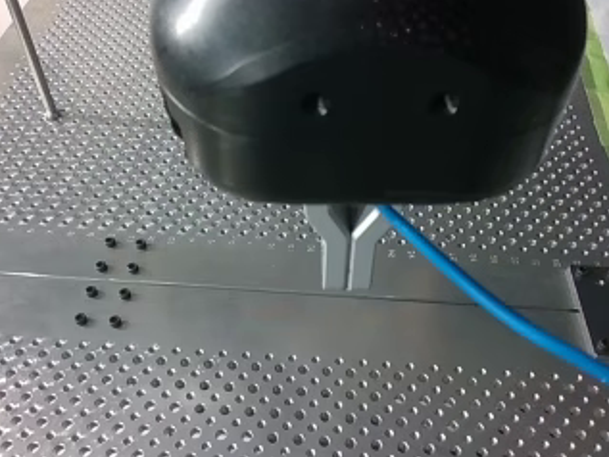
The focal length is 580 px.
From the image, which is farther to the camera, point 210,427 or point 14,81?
point 14,81

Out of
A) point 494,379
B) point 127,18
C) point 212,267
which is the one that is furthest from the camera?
point 127,18

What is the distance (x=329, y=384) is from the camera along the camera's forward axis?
478 millimetres

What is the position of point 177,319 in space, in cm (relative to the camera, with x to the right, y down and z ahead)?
(-11.3, 8.1, 51.7)

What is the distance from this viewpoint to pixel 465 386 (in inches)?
18.86

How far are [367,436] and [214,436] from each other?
0.390 feet

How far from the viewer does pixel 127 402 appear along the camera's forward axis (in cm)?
46.7

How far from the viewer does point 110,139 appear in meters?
0.682

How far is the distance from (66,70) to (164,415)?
51.6 centimetres

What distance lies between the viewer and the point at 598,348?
50.2 centimetres

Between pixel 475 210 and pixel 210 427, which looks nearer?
pixel 210 427

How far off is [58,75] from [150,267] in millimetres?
358

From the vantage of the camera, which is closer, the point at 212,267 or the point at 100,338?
the point at 100,338

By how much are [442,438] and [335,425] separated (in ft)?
0.276

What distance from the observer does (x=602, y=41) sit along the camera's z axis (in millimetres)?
856

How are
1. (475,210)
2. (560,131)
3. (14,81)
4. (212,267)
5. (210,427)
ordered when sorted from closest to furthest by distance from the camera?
(210,427) → (212,267) → (475,210) → (560,131) → (14,81)

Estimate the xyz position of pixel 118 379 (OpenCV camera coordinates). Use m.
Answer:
(-0.153, 0.124, 0.477)

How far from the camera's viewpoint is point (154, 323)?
51.4 cm

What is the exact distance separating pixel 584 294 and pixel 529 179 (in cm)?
16.0

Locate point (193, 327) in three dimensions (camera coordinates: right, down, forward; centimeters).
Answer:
(-9.8, 8.7, 51.3)

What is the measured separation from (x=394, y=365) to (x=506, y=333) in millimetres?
108

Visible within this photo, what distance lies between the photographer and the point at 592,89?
770 millimetres

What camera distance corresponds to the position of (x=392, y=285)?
549 mm
